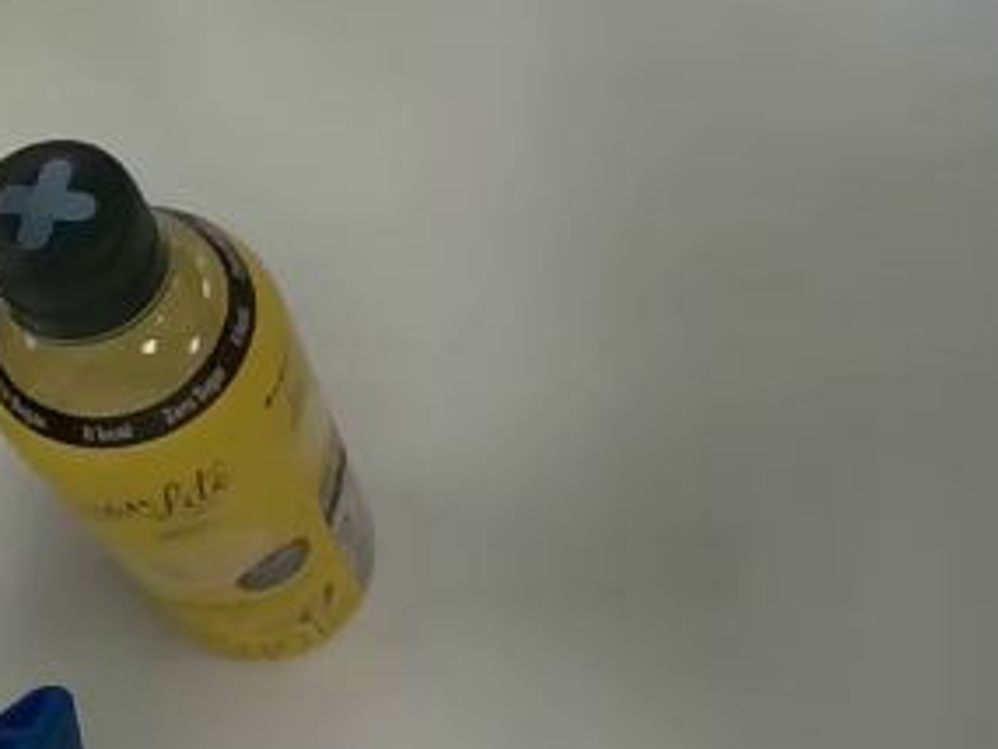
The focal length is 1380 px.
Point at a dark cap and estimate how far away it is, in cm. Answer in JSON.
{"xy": [64, 236], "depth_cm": 23.8}
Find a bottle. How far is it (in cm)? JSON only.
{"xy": [162, 383], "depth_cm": 26.7}
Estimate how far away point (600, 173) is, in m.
0.492
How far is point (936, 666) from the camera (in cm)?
41.2
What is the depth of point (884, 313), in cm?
46.7
